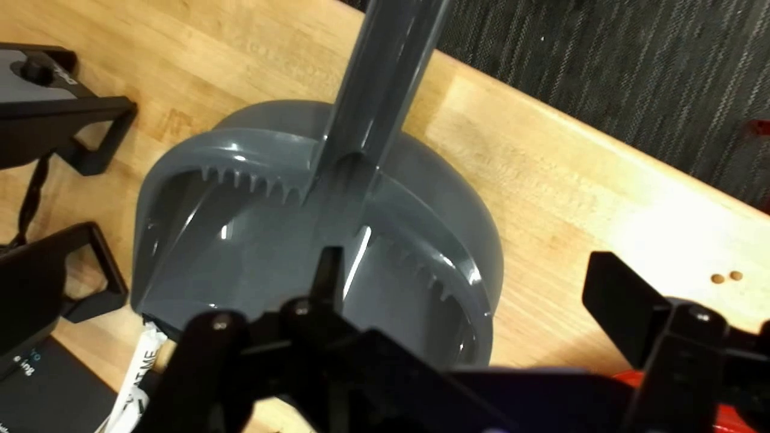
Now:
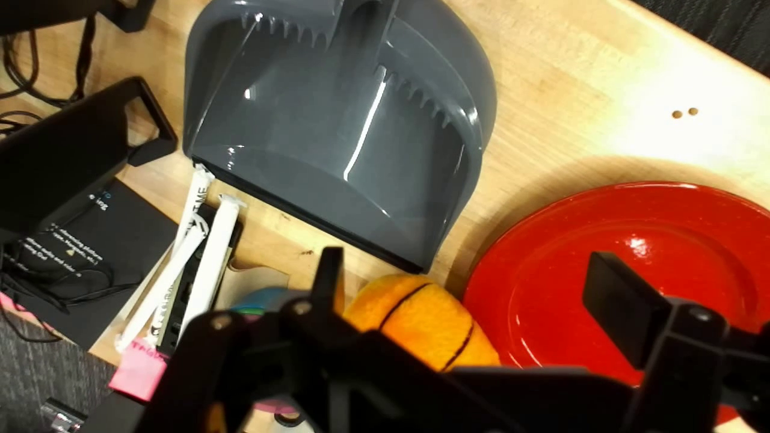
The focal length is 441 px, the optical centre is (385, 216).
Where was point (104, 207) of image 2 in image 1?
[30, 371]
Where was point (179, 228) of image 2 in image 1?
[117, 400]
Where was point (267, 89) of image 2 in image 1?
[235, 241]
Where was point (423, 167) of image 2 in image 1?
[417, 333]
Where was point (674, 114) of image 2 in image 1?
[713, 278]
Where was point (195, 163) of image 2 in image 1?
[145, 321]
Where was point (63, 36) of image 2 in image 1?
[15, 178]
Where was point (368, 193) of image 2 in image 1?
hidden
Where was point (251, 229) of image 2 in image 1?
hidden
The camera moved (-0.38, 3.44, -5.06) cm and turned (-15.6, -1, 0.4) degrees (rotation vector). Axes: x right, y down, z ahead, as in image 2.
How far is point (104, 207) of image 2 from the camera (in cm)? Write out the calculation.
Match in image 1: (30, 371)
Lens distortion: small
Corrected for the turn = (30, 371) rotated by (15.6, 1, -0.4) degrees = (62, 246)
Parallax in x = 62 - 104 = -42 px
Pixels from centre = 62 - 385 = -323 px
Depth = (focal length * move right - pixels from centre * move ahead) / parallax = (441 * (-0.38) - (-323) * (-5.06)) / (-42) = (-167.58 - 1634.38) / (-42) = -1801.96 / (-42) = 42.9 cm
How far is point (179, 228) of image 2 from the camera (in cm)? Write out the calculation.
Match in image 1: (117, 400)
Lens distortion: small
Corrected for the turn = (117, 400) rotated by (15.6, 1, -0.4) degrees = (147, 271)
Parallax in y = 271 - 228 = 43 px
Pixels from centre = 271 - 216 = 55 px
Depth = (focal length * move down - pixels from centre * move ahead) / parallax = (441 * 3.44 - 55 * (-5.06)) / 43 = (1517.04 - (-278.3)) / 43 = 1795.34 / 43 = 41.8 cm
